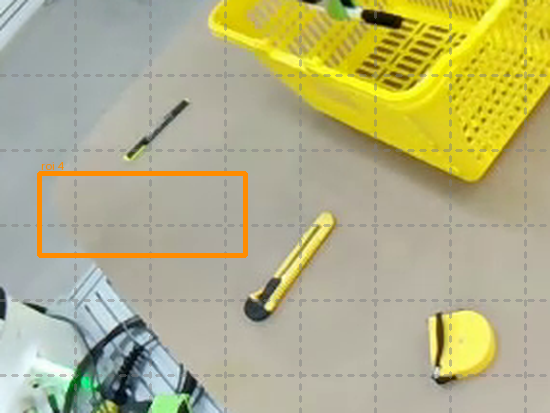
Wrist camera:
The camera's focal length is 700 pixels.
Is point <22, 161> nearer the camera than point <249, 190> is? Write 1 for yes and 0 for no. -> 0
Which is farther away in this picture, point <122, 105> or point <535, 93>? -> point <122, 105>
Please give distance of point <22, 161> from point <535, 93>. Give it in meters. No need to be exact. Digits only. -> 2.87
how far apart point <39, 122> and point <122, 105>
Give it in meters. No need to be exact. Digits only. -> 2.27
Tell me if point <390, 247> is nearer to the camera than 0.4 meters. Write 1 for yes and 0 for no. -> 0
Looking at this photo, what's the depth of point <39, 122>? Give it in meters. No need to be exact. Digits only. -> 3.26
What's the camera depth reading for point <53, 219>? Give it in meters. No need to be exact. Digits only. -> 2.74
